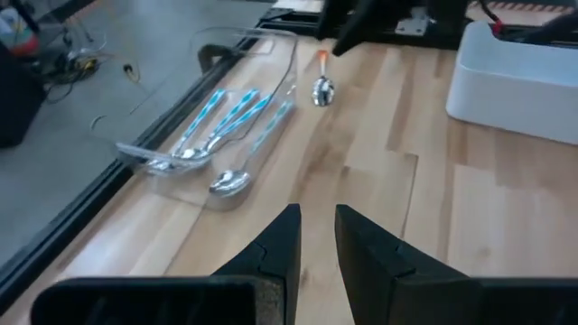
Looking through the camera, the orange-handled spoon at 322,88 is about 49 cm away.
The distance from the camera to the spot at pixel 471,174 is 35 cm.
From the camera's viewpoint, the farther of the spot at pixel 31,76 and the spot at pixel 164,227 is the spot at pixel 31,76.
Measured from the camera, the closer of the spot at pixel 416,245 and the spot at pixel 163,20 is the spot at pixel 416,245.
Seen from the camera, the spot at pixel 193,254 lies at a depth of 32 cm.
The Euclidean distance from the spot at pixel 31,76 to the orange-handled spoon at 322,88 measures 259 cm.
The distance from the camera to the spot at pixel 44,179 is 165 cm.
